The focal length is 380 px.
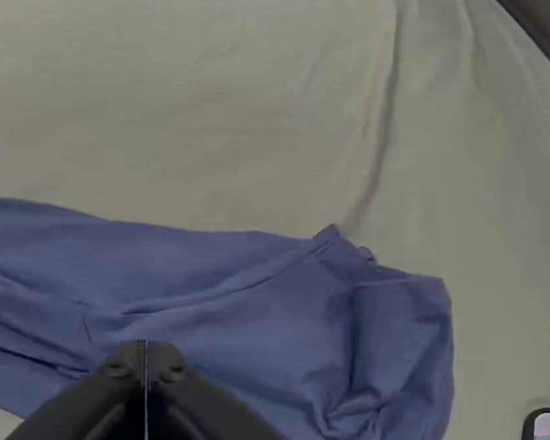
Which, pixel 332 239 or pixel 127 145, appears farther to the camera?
pixel 127 145

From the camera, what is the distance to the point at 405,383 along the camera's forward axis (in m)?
0.220

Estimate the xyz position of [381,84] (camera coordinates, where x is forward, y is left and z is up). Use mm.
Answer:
(419, -131, 150)

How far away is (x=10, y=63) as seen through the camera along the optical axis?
364 mm

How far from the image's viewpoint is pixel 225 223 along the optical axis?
11.23 inches

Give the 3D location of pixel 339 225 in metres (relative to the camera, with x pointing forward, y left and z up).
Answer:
(0.301, -0.051, -0.005)

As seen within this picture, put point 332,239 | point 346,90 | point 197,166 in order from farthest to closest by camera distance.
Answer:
point 346,90 → point 197,166 → point 332,239

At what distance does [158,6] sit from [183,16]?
0.050 meters

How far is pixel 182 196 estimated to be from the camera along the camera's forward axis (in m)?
0.294

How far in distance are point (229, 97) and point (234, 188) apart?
11.6cm

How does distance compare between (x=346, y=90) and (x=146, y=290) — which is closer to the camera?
(x=146, y=290)

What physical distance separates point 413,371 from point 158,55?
15.82 inches

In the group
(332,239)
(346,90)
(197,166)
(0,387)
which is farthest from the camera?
(346,90)

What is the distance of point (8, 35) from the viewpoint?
1.317 ft

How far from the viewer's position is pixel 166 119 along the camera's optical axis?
33.9 centimetres

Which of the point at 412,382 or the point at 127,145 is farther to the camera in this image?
the point at 127,145

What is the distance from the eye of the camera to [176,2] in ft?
1.585

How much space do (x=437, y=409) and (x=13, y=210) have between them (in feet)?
1.111

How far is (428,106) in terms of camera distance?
16.24 inches

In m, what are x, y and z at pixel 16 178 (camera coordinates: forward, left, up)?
(0.273, 0.224, 0.035)

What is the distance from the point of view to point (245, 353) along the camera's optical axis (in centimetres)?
18.7

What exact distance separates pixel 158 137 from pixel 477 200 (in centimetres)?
31.2

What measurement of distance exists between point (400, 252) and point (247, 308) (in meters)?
0.144
